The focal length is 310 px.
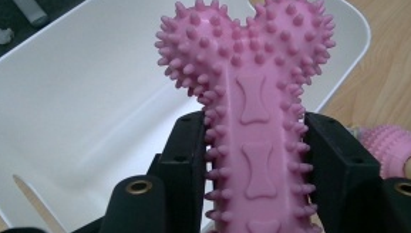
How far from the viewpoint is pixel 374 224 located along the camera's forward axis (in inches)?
2.74

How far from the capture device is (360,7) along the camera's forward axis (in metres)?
0.42

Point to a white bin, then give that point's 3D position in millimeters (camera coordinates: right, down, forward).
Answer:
[66,83], at (-118, -28, 270)

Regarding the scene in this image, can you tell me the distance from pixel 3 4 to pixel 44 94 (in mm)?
1364

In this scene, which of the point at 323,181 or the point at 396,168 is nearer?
the point at 323,181

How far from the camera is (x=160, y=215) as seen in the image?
0.200ft

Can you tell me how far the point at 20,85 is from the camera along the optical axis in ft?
0.78

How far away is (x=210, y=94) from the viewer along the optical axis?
93 mm

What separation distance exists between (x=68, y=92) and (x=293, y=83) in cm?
23.6

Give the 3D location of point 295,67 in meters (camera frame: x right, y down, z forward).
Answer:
(0.028, -0.015, 0.094)

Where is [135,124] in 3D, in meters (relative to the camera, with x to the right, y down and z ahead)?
(-0.076, 0.009, 0.345)

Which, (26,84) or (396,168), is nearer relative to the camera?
(26,84)

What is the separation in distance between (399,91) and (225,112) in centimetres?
35.1

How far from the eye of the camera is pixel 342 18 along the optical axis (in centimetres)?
23.4

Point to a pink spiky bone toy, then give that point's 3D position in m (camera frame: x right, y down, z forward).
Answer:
[253,101], at (0.014, -0.004, 0.088)

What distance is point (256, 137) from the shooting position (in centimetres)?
8.3

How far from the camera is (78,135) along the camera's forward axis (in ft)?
1.03
